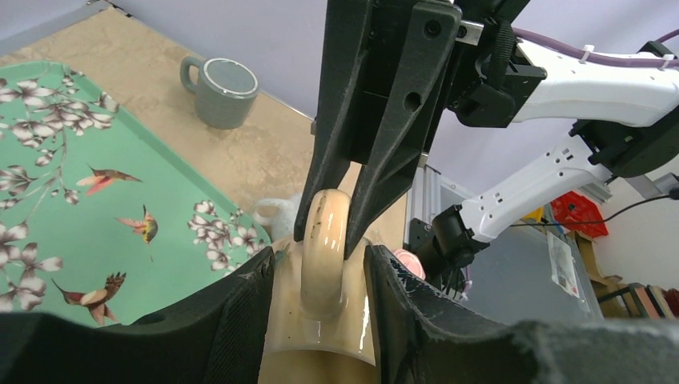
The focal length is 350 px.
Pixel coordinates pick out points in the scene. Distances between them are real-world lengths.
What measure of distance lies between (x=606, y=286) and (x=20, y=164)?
277.4 cm

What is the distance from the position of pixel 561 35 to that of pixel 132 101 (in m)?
0.752

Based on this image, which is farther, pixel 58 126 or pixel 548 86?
pixel 58 126

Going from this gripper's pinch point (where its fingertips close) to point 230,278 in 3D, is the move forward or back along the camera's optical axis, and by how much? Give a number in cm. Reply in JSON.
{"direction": "back", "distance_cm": 4.1}

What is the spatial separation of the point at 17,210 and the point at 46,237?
4.6 centimetres

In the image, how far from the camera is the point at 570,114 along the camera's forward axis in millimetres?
330

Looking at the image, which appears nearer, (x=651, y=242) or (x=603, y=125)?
(x=603, y=125)

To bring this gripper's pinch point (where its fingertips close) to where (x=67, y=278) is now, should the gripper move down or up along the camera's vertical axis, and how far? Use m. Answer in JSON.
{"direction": "down", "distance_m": 0.066}

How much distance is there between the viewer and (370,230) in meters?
0.650

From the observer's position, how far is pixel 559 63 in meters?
0.300

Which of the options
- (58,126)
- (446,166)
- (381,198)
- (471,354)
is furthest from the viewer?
(446,166)

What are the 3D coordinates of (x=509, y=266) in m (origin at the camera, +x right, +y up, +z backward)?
(0.376, -0.163, -0.781)

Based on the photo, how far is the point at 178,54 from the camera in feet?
2.220

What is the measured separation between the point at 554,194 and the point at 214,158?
517mm

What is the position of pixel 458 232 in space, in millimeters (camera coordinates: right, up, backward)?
(180, -59, -544)

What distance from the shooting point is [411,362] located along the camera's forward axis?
0.084 m

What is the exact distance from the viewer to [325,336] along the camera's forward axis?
14.5 cm

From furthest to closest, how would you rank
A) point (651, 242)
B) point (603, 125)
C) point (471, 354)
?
point (651, 242)
point (603, 125)
point (471, 354)

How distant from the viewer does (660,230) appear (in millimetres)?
2218

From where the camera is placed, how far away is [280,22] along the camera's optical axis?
2.207 feet

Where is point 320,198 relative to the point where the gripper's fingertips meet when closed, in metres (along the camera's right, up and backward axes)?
(-0.003, 0.024, -0.002)

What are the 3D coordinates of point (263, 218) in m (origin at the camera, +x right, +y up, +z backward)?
(-0.125, -0.035, -0.527)

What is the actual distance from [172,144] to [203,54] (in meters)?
0.311

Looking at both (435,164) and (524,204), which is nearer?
(524,204)

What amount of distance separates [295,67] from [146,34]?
294 mm

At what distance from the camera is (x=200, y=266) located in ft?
1.488

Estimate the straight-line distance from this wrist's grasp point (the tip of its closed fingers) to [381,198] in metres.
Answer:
0.052
